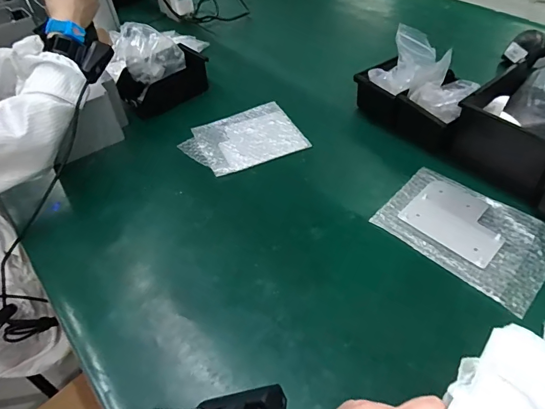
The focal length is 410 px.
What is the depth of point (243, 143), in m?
0.764
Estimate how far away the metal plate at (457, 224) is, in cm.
60.6
